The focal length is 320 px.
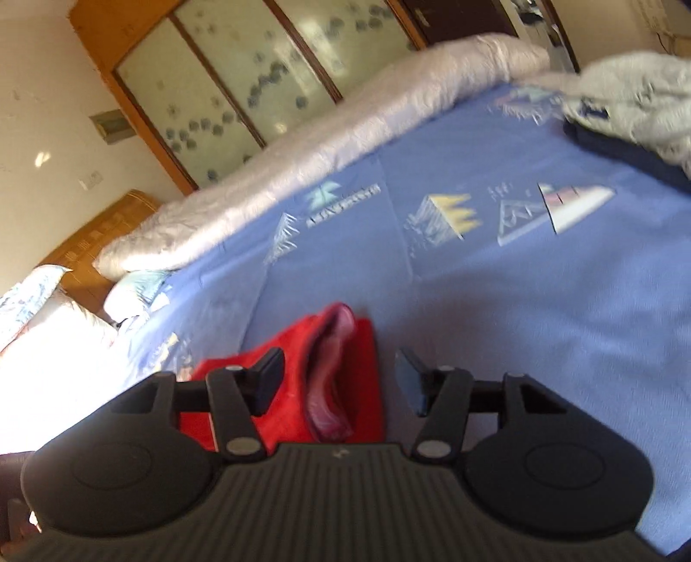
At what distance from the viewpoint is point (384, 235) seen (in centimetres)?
48.7

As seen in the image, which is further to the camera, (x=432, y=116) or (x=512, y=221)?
(x=432, y=116)

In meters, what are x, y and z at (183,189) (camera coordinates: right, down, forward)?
(-1.295, -0.729, 2.344)

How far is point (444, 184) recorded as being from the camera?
1.653 ft

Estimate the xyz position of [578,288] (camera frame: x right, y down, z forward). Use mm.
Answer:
(201, 9, 220)

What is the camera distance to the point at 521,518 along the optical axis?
0.116ft

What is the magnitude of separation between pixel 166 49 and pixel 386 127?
2151 mm

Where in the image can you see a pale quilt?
(302, 143)

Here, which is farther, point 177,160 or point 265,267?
point 177,160

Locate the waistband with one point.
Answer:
[333, 376]

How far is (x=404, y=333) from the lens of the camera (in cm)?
30.7

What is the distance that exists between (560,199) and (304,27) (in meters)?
2.170

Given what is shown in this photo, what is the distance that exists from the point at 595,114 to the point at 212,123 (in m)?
2.446

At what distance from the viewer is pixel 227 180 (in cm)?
165.2

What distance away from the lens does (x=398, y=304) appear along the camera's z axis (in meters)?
0.347

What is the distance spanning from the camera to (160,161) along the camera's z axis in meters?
2.201

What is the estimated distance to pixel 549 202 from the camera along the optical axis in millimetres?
316

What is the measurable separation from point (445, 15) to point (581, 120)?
217.4cm

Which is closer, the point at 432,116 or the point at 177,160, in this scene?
the point at 432,116
